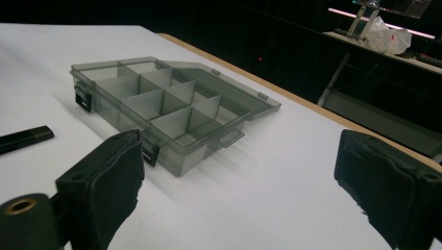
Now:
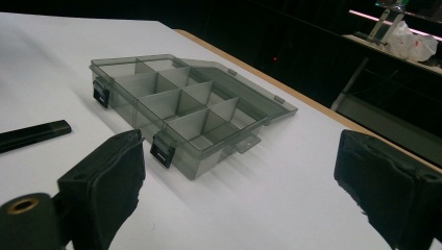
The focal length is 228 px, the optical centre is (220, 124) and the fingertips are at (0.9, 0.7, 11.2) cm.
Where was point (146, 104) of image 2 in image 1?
[129, 106]
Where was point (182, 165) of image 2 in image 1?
[168, 162]
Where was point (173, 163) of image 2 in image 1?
[158, 161]
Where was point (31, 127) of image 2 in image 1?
[12, 134]
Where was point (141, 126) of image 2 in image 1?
[125, 127]
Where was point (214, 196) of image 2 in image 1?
[201, 191]
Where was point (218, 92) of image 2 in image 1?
[201, 91]
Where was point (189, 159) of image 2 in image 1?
[174, 157]
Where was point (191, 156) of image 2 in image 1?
[176, 154]
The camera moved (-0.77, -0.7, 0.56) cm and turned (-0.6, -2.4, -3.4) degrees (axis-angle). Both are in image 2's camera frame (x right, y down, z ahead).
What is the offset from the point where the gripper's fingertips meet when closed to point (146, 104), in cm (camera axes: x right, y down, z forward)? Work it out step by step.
Same point in image 1: (129, 106)
Lens distortion: small
With the camera's turn undone = (129, 106) rotated by (0.6, 2.4, 3.4) degrees = (141, 99)
Disparity in x = 141 - 146 = -5 px, too small to triangulate
Depth by eye: about 25.3 cm
Right of the camera = (x - centre x) * depth / focal length = (146 - 220) * 25.3 / 228 = -8.2 cm
Down from the camera = (y - centre y) * depth / focal length = (104 - 124) * 25.3 / 228 = -2.2 cm
From the fingertips = (right, down, depth) - fingertips = (-8.2, -2.2, 25.3) - (0.9, 0.7, 11.2) = (-9.1, -2.9, 14.1) cm
Is that point where the fingertips would close? no
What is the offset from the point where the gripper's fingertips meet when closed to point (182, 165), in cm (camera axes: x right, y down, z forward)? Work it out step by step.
Same point in image 1: (168, 162)
Lens distortion: small
With the camera's turn undone = (168, 162) rotated by (0.6, 2.4, 3.4) degrees = (176, 156)
Disparity in y = 156 - 165 = -9 px, too small to triangulate
Depth by eye: about 22.2 cm
Right of the camera = (x - centre x) * depth / focal length = (182 - 220) * 22.2 / 228 = -3.7 cm
Down from the camera = (y - centre y) * depth / focal length = (165 - 124) * 22.2 / 228 = 4.0 cm
From the fingertips = (right, down, depth) - fingertips = (-3.7, 4.0, 22.2) - (0.9, 0.7, 11.2) = (-4.6, 3.3, 11.0) cm
Is that point where the fingertips would close? no
